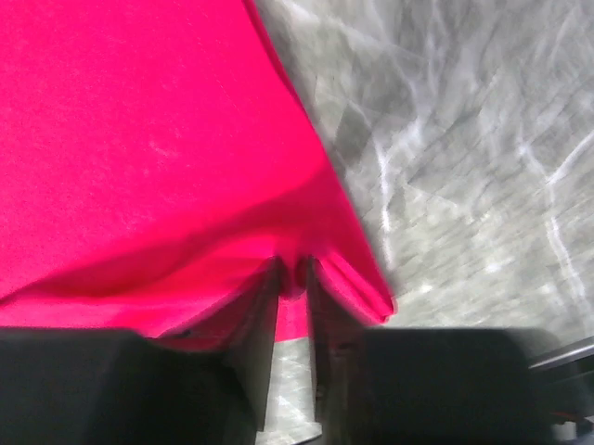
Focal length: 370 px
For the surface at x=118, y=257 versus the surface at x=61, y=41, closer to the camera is the surface at x=61, y=41.
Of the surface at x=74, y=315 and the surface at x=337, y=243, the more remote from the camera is the surface at x=74, y=315.
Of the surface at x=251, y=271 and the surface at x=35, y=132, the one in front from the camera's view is the surface at x=35, y=132.
